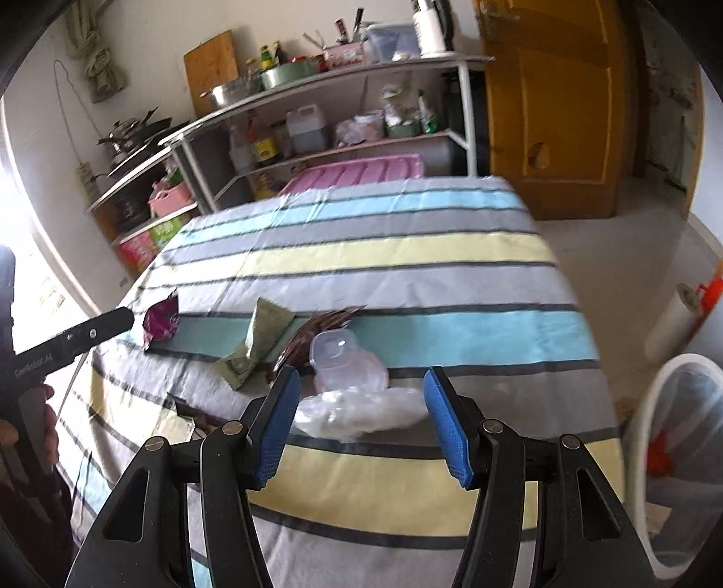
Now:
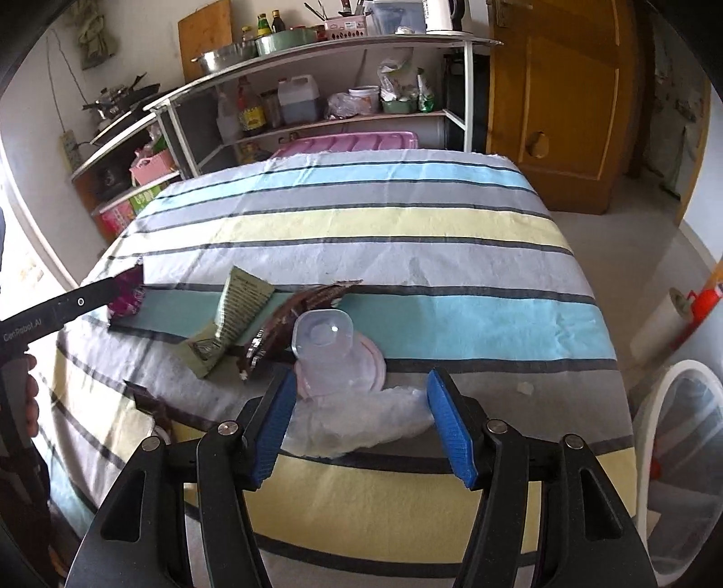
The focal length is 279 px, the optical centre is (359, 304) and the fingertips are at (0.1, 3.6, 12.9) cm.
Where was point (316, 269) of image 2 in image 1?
[329, 297]
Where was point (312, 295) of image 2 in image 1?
[325, 318]
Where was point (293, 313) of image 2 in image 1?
[310, 334]
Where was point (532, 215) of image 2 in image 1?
[521, 233]
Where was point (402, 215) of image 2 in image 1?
[402, 245]
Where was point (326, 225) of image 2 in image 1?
[337, 257]
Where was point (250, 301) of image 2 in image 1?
[274, 325]
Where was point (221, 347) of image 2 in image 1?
[251, 363]
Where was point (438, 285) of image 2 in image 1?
[431, 305]
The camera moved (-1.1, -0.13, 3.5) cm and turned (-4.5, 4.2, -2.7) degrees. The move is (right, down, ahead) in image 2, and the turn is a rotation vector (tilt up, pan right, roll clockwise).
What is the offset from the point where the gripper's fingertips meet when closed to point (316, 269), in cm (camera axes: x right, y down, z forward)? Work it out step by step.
Match in image 1: (329, 297)
Lens distortion: small
Without the rotation = (329, 297) rotated by (4.5, -4.2, 2.7) degrees = (309, 273)
Disparity in x = 309 - 316 = -7 px, too small to triangulate
Depth ≈ 19.7 cm
Right of the camera = (x - centre x) * depth / focal length = (316 - 359) * 19.7 / 279 = -3.0 cm
Down from the camera = (y - centre y) * depth / focal length = (269 - 304) * 19.7 / 279 = -2.5 cm
Offset = (right, down, depth) - fingertips = (-3.0, -2.5, 19.7) - (0.1, 3.6, 12.9) = (-3.1, -6.1, 6.8) cm
Between the fingers? no
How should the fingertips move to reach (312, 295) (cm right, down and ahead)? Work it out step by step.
Match in image 1: (325, 318)
Lens distortion: small
Without the rotation = (325, 318) rotated by (4.5, -4.2, 2.7) degrees = (304, 294)
Disparity in x = 304 - 312 = -8 px, too small to triangulate
Depth ≈ 15.3 cm
Right of the camera = (x - centre x) * depth / focal length = (312 - 359) * 15.3 / 279 = -2.6 cm
Down from the camera = (y - centre y) * depth / focal length = (295 - 304) * 15.3 / 279 = -0.5 cm
Offset = (right, down, depth) - fingertips = (-2.6, -0.5, 15.3) - (0.1, 3.6, 12.9) = (-2.7, -4.1, 2.4) cm
Between the fingers? no
